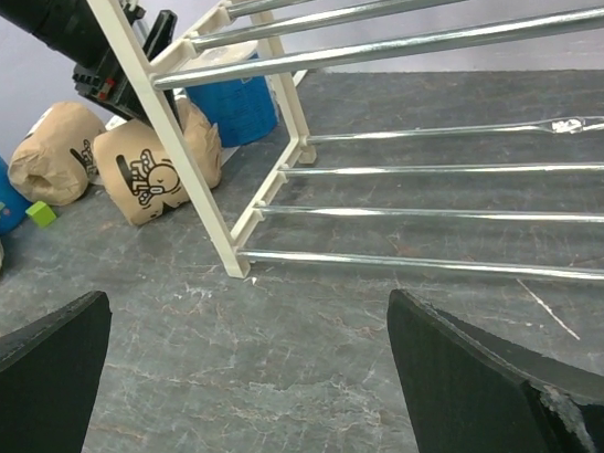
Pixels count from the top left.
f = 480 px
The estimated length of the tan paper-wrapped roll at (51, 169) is 14.9 cm.
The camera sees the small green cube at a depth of 62.5 cm.
